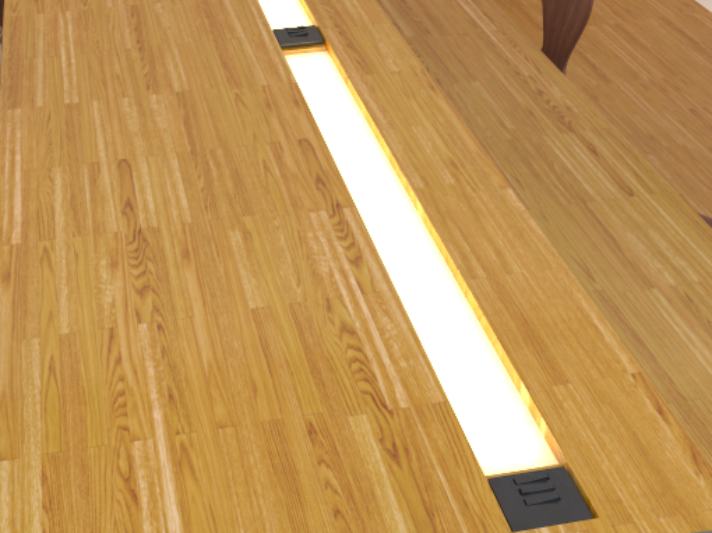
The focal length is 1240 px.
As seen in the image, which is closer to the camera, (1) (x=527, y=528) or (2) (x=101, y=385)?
(1) (x=527, y=528)

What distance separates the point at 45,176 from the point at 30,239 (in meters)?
0.20

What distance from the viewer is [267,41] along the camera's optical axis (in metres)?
2.43

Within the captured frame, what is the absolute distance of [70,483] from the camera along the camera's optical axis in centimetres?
130

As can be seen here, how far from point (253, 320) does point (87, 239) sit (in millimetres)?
334

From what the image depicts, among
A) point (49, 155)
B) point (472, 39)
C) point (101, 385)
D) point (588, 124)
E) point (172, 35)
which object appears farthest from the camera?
point (472, 39)

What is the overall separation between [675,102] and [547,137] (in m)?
1.84

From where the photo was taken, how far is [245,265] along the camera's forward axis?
1.68 m

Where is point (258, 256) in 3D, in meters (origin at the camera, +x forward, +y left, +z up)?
(1.71, 0.13, 0.01)

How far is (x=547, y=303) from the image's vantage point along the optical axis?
1583mm

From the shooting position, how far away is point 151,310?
159 centimetres

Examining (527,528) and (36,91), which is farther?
(36,91)

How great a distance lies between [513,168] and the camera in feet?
8.65

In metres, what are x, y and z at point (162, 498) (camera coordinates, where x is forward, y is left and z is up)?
(1.27, 0.20, -0.24)

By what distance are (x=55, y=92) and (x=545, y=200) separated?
97 centimetres

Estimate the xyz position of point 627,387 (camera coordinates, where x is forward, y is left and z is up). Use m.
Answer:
(1.42, -0.31, -0.14)

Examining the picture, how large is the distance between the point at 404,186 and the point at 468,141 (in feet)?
0.52

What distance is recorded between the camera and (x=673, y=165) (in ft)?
13.1

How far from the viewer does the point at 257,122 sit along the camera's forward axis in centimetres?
210

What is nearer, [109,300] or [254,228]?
[109,300]

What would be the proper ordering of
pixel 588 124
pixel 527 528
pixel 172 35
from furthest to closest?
pixel 588 124
pixel 172 35
pixel 527 528

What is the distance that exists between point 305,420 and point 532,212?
1186mm

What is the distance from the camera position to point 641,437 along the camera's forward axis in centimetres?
134
